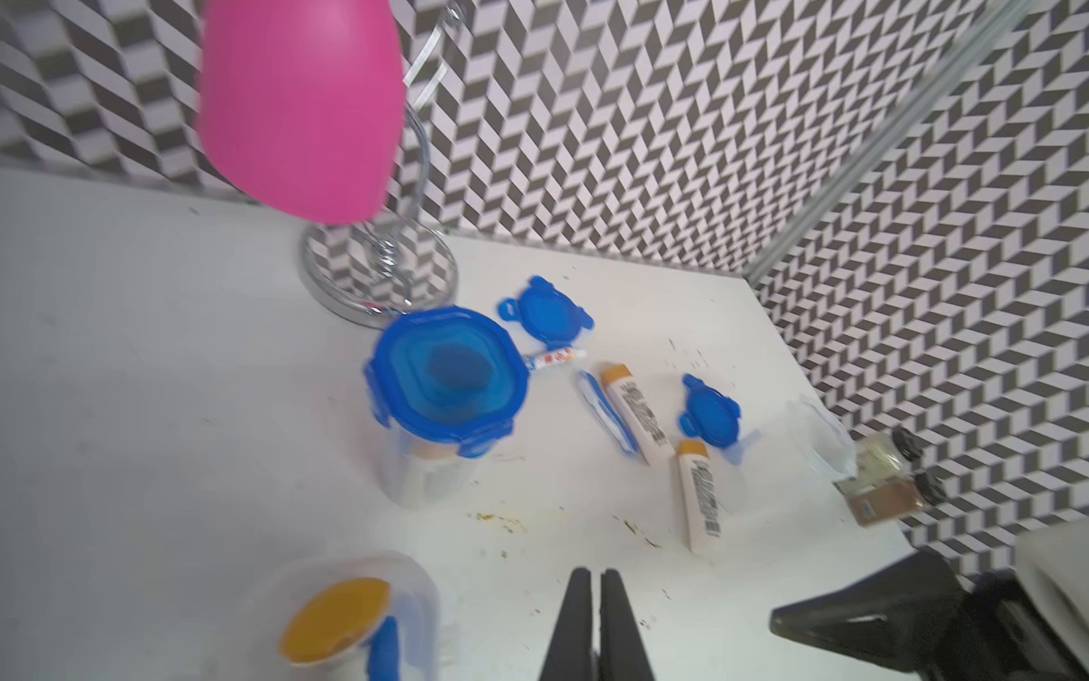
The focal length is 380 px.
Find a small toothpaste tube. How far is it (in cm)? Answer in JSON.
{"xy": [625, 395], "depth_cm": 44.9}
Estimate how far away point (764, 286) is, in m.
0.83
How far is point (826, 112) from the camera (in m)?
0.60
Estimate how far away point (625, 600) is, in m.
0.08
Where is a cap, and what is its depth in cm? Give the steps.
Pixel: (448, 374)
Edges: (375, 347), (522, 404)
Span in the image = √((522 - 375)² + (404 - 347)²) = 158 px
Physical span ≈ 8.6 cm
Depth = focal length · physical span / span in the image = 380 · 8.6 / 158 = 20.7 cm
